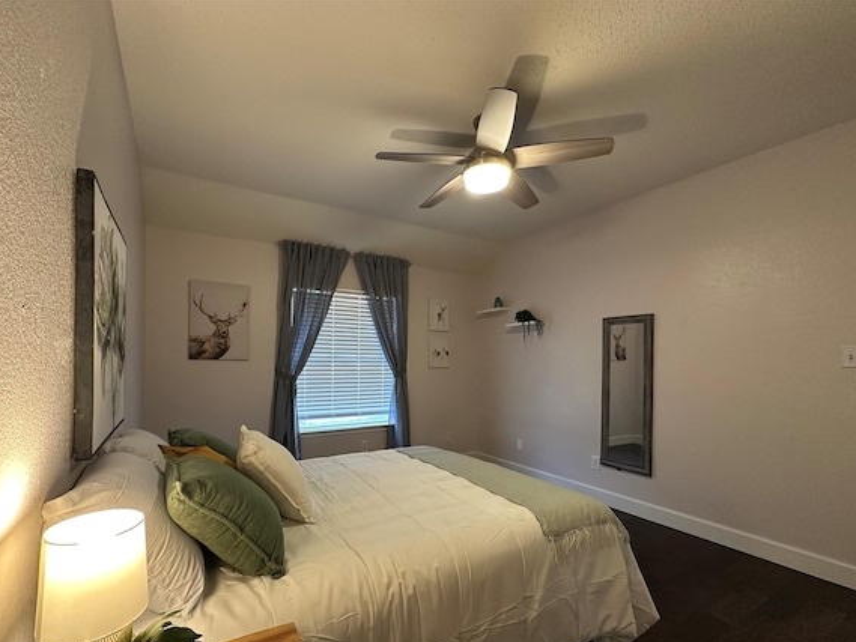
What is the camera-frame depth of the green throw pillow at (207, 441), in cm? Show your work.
Opposite edges: (167, 433), (237, 451)
Physical span across the view ~ 36.7 cm
Span in the image = sqrt((237 - 167)**2 + (451 - 433)**2) = 72 px
Focal length ~ 390 px
Depth = focal length * physical span / span in the image = 390 * 36.7 / 72 = 198.8 cm
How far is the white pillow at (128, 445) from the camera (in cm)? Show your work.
Opposite edges: (102, 446), (165, 464)
Physical span across the view ~ 27.7 cm
Span in the image = sqrt((165 - 102)**2 + (464 - 446)**2) = 66 px
Depth = focal length * physical span / span in the image = 390 * 27.7 / 66 = 163.7 cm
